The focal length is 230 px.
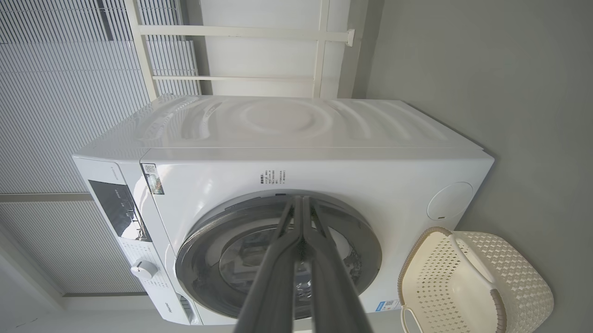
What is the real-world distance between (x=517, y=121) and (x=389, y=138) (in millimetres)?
226

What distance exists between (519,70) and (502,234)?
303 millimetres

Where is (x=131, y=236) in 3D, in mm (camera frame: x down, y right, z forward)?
(142, -330, 459)

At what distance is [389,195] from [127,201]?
496 mm

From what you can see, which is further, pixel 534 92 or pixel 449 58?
pixel 449 58

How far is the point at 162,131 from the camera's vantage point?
44.3 centimetres

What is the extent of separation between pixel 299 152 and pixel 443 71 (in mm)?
465

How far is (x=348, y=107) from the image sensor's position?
55.7cm

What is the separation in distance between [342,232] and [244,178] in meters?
0.214

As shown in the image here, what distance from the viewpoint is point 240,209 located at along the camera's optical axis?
39.2cm

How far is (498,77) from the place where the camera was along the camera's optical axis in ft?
1.396

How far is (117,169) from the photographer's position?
0.373 metres

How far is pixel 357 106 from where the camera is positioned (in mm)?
575

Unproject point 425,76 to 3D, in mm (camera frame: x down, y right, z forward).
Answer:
(-258, 378, 631)

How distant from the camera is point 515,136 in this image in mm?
393

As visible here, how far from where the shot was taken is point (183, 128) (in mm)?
450

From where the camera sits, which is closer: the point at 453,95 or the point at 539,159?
the point at 539,159

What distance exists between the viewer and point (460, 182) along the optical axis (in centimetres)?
43.7

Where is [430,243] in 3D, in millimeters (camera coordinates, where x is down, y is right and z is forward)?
(173, 310, 499)

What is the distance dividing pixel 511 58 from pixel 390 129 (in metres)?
0.252
